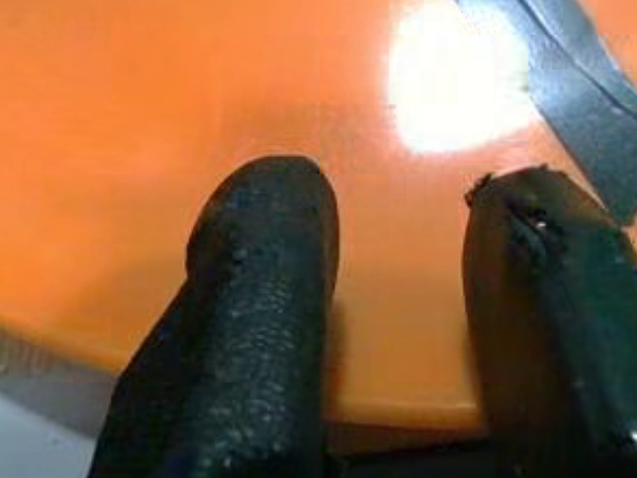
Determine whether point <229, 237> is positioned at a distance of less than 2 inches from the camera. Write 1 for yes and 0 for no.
0
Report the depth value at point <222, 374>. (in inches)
2.6 inches
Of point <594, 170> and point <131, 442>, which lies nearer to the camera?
point <131, 442>
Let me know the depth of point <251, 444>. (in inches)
2.4 inches
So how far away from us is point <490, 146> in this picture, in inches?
4.7 inches
